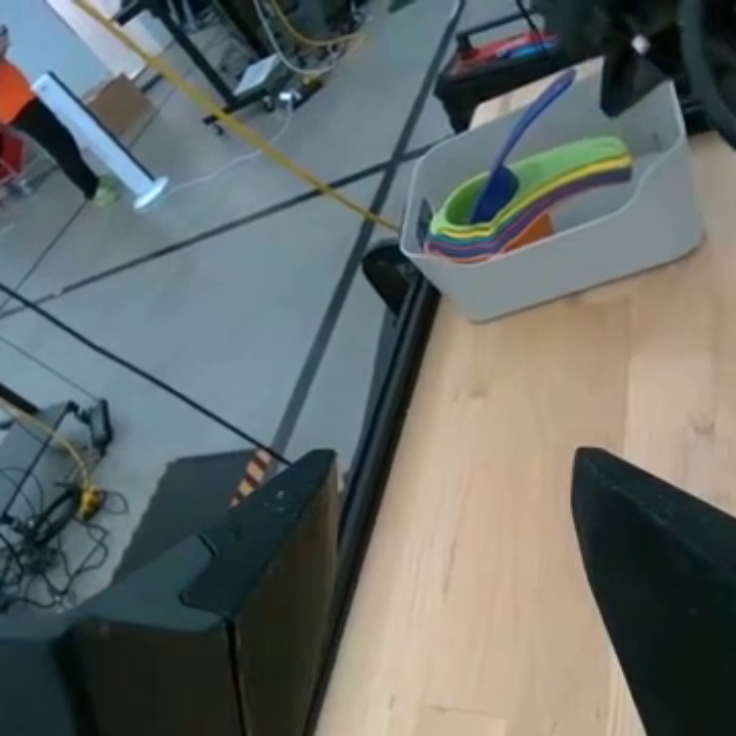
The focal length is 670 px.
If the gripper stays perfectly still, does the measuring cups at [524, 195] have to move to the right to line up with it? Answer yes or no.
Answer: No.
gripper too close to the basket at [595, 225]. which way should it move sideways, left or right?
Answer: left
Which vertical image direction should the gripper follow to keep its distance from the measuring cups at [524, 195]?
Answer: down
